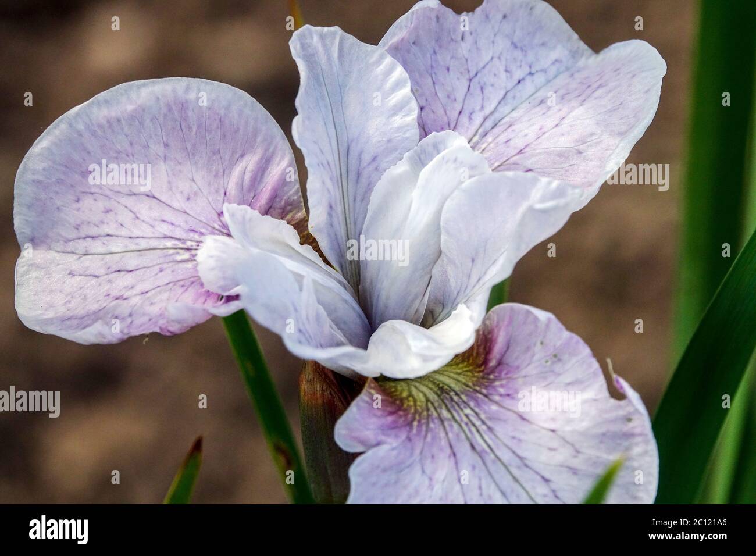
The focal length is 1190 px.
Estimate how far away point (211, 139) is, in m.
0.292
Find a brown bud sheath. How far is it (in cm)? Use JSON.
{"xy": [320, 430], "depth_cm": 27.9}
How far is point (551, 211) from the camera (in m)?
0.256
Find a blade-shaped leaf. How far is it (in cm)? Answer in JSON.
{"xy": [186, 476], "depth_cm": 26.9}
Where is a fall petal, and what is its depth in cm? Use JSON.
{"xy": [500, 424], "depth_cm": 26.6}
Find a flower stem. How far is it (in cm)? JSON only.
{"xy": [268, 407], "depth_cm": 29.9}
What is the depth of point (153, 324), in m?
0.277
